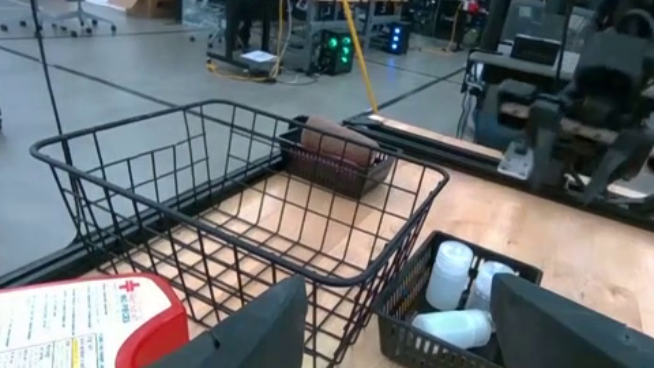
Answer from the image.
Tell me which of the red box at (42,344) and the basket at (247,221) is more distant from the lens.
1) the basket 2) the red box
1)
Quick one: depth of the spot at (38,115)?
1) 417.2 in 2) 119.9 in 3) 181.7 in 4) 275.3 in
2)
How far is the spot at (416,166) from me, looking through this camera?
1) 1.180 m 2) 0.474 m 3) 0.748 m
3)
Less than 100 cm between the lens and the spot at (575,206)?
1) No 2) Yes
2)
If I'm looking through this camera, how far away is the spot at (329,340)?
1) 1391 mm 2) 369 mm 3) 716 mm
2)
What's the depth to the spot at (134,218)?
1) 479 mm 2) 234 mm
1)
